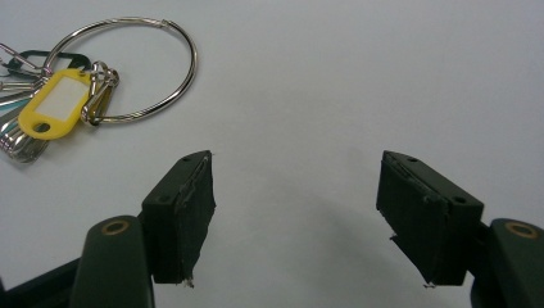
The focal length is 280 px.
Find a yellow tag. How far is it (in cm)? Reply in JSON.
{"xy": [50, 114], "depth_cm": 13.6}
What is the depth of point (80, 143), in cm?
14.5
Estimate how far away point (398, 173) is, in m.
0.084
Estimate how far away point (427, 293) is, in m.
0.112
